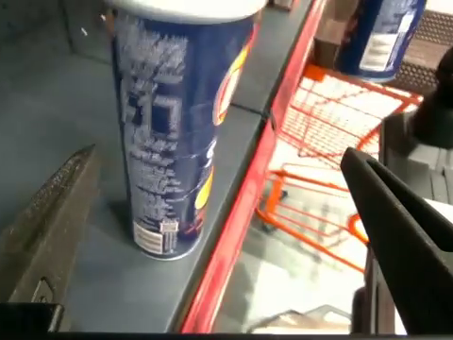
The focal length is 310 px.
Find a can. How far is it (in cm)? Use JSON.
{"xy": [384, 19], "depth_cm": 32.4}
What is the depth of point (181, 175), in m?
0.168
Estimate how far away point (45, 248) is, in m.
0.081
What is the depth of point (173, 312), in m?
0.227
